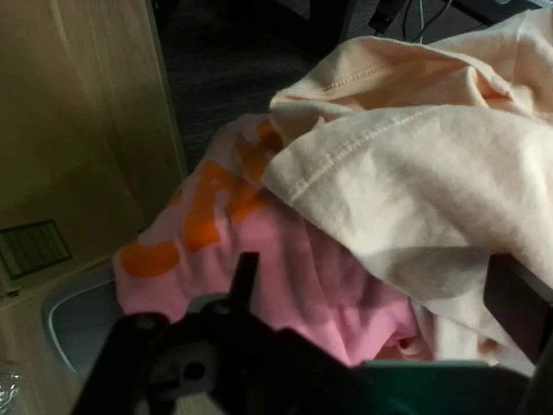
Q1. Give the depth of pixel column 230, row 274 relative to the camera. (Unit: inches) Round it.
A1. 7 inches from the camera.

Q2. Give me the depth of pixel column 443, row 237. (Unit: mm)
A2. Estimated at 162 millimetres.

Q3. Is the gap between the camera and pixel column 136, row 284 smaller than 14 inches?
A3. Yes.

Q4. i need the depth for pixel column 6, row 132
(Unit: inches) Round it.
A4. Its depth is about 15 inches.

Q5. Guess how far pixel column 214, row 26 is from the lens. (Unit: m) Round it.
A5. Pixel column 214, row 26 sits about 1.26 metres away.

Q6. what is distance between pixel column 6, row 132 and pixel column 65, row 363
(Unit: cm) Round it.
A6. ~24 centimetres

